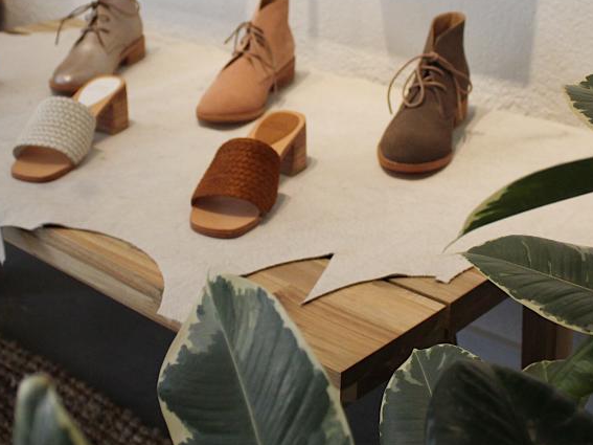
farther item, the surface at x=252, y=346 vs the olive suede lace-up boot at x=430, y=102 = olive suede lace-up boot at x=430, y=102
